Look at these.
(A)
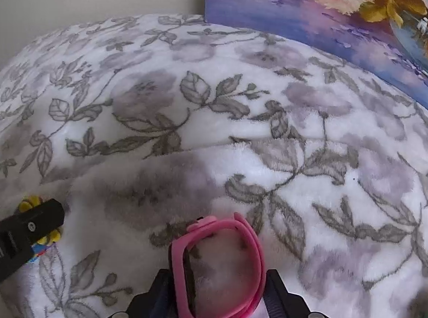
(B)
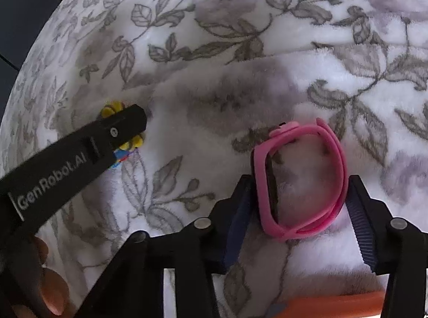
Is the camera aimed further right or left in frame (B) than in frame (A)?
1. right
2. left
2
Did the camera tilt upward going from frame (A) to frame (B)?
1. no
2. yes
1
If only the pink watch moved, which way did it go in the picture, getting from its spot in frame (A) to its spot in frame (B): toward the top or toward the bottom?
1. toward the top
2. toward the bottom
1
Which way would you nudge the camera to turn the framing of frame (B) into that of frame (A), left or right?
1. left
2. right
2
